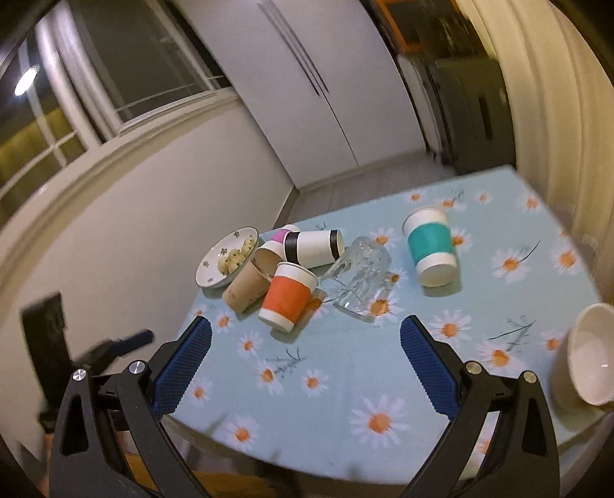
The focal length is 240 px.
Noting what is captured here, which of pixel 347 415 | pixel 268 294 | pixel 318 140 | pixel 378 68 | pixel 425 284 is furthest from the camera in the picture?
pixel 318 140

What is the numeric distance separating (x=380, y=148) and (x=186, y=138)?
120.6 centimetres

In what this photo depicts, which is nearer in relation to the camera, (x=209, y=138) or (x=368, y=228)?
(x=368, y=228)

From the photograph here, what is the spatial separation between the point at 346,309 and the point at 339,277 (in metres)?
0.06

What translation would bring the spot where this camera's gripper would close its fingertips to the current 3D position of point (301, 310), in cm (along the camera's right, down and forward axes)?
(-0.5, 4.3, 20.2)

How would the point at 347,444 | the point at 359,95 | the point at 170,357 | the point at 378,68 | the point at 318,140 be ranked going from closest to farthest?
the point at 170,357 → the point at 347,444 → the point at 378,68 → the point at 359,95 → the point at 318,140

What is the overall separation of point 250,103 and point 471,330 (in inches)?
66.17

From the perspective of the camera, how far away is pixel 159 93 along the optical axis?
808mm

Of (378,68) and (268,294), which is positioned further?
(378,68)

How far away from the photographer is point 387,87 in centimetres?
110.4

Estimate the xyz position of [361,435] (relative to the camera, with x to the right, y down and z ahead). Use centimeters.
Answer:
(5.9, 18.7, 18.5)

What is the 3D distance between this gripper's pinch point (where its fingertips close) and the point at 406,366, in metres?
0.16

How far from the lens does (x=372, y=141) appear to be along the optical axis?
140.9cm

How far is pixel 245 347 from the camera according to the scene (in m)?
0.35

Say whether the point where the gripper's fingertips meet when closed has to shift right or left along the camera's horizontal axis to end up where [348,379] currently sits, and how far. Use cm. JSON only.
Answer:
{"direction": "right", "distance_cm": 4.9}

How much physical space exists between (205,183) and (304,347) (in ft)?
3.17

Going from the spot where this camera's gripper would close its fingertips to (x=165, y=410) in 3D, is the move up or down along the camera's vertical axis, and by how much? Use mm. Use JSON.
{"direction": "down", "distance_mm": 18}

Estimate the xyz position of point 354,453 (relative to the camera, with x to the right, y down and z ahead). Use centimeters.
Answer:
(5.1, 20.4, 17.3)

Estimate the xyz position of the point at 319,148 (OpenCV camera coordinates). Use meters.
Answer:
(0.108, -0.741, 1.527)

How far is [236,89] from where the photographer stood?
1.27 m

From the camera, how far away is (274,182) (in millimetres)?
1568

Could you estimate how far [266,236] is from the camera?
1.811ft

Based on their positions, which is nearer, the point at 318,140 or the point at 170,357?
the point at 170,357

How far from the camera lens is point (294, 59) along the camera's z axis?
107.2cm

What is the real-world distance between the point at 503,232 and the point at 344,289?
0.844 ft

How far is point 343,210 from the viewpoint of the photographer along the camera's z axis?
18.48 inches

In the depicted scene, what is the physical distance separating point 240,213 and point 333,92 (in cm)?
94.4
